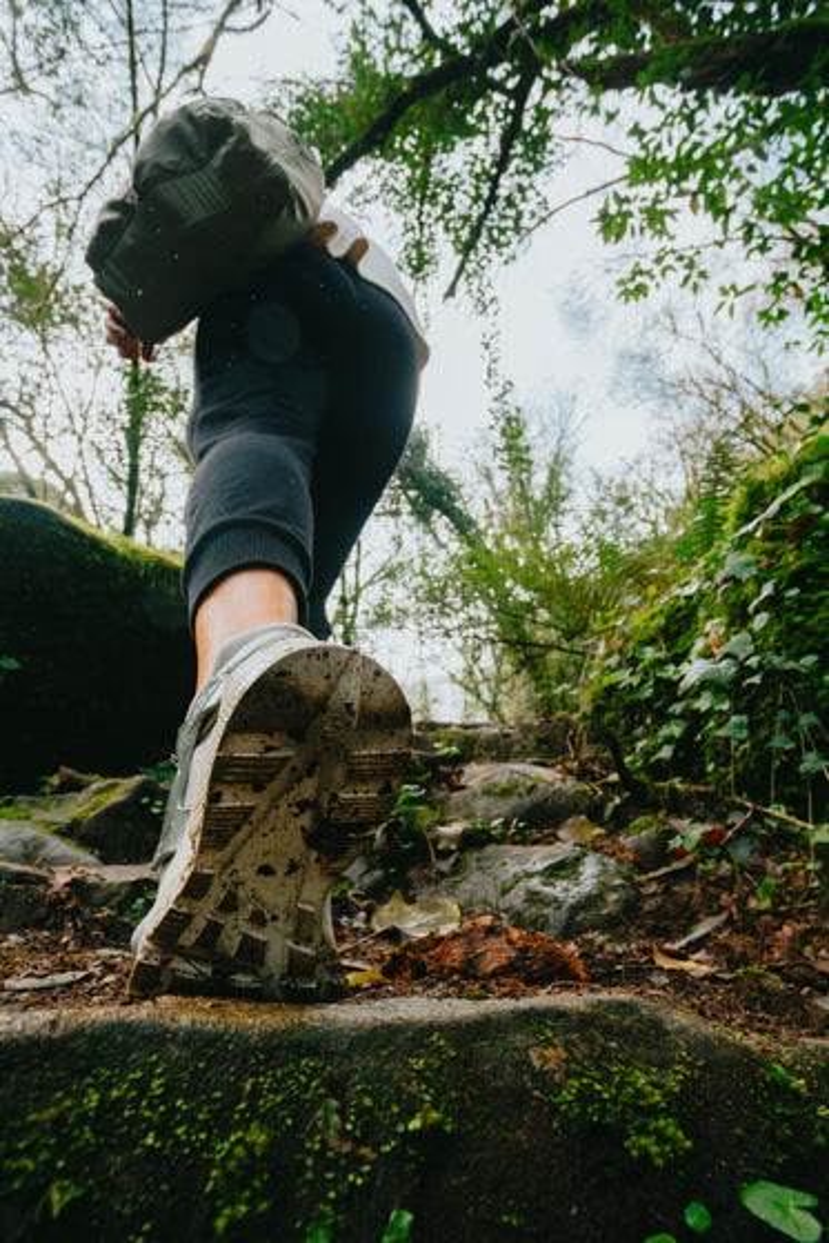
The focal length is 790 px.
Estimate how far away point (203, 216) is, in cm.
118.7
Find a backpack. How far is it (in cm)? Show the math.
Location: (203, 212)
Edges: (116, 305), (285, 125)
Apparent span = √((285 − 116)² + (305 − 125)²) = 247 px
Actual span ≈ 38.0 cm
Distance from the camera = focal length × actual span ÷ apparent span = 790 × 38.0 ÷ 247 = 121.5 cm
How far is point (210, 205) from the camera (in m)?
1.185
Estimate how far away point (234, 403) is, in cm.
122.9
